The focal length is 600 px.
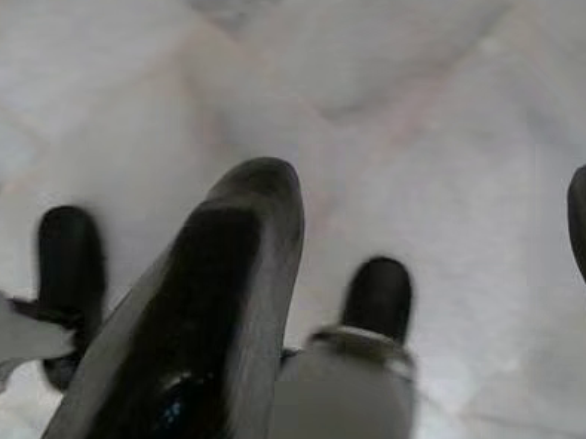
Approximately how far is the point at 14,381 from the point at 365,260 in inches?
15.89

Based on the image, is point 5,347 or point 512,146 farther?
point 512,146

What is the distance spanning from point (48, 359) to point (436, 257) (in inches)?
15.09

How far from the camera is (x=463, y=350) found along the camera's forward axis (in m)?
0.633

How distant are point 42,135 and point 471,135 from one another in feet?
1.595

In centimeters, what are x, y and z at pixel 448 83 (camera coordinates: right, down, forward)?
(17.3, -15.1, 64.4)

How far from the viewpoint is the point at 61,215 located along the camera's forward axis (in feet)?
2.245

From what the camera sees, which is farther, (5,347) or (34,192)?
(34,192)

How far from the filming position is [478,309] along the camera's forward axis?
24.90 inches

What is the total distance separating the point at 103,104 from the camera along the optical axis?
699mm

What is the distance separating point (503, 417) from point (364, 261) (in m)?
0.215

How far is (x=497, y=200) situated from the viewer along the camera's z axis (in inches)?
24.92

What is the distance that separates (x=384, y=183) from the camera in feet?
2.133

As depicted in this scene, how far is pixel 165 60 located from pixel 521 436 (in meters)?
0.564

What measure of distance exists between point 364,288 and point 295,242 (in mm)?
545

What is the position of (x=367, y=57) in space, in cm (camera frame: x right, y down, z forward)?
(8.3, -18.3, 65.8)

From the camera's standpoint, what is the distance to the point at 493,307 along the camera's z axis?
24.81 inches

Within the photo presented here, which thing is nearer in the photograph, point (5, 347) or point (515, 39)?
point (5, 347)

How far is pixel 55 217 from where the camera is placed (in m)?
0.684

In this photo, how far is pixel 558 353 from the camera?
0.620 metres

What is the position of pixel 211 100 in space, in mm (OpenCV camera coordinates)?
(-92, -136, 682)
